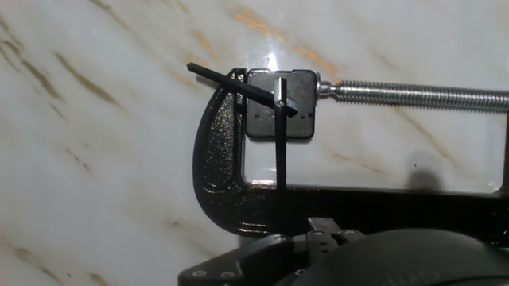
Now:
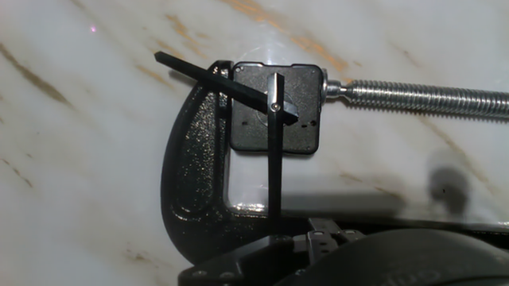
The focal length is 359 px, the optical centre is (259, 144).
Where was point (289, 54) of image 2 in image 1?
[291, 61]
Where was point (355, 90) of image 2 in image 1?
[342, 88]
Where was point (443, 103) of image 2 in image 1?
[411, 97]
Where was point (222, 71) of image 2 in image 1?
[238, 77]
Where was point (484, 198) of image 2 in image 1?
[447, 171]
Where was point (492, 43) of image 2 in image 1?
[452, 48]
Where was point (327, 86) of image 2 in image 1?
[320, 86]
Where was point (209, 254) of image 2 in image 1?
[231, 218]
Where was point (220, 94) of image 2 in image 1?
[237, 94]
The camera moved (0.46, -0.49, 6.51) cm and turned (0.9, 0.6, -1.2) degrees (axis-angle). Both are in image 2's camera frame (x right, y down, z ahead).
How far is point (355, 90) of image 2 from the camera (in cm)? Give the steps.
In image 1: (342, 88)
Lens distortion: small
Corrected for the turn = (342, 88) rotated by (-0.9, -0.6, 1.2) degrees = (339, 96)
Parallax in x = 339 - 355 = -16 px
Pixels from centre = 339 - 259 = 80 px
Depth = (focal length · move right - pixels from centre · move ahead) / parallax = (359 · 0.46 - 80 · 6.51) / (-16) = (165.14 - 520.8) / (-16) = -355.66 / (-16) = 22.2 cm
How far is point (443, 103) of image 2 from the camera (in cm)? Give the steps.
In image 1: (411, 97)
Lens distortion: small
Corrected for the turn = (411, 97) rotated by (-0.9, -0.6, 1.2) degrees = (407, 106)
Parallax in x = 407 - 443 = -36 px
Pixels from centre = 407 - 259 = 148 px
Depth = (focal length · move right - pixels from centre · move ahead) / parallax = (359 · 0.46 - 148 · 6.51) / (-36) = (165.14 - 963.48) / (-36) = -798.34 / (-36) = 22.2 cm
